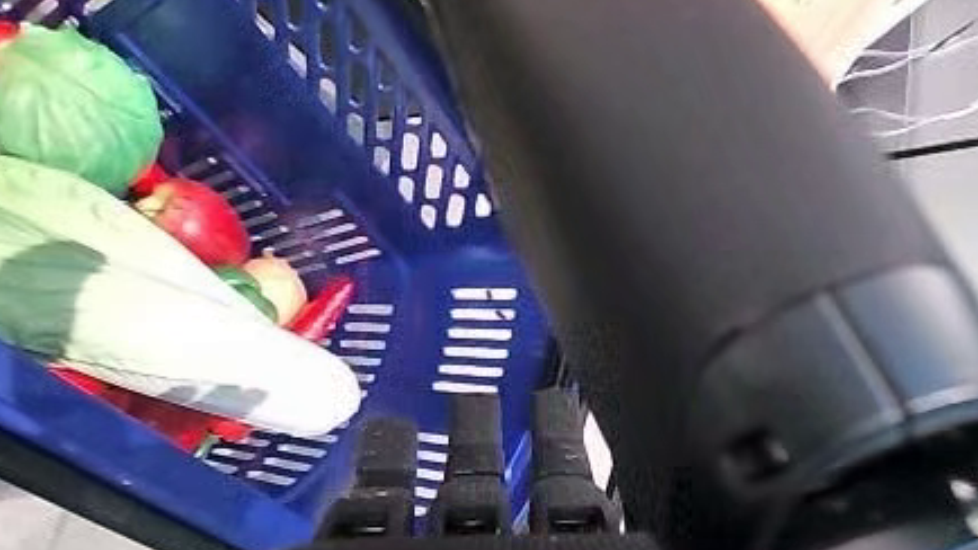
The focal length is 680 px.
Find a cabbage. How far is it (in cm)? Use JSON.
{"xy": [64, 104], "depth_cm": 38.7}
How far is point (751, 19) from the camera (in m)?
0.07
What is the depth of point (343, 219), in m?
0.53
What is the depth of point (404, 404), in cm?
50.3
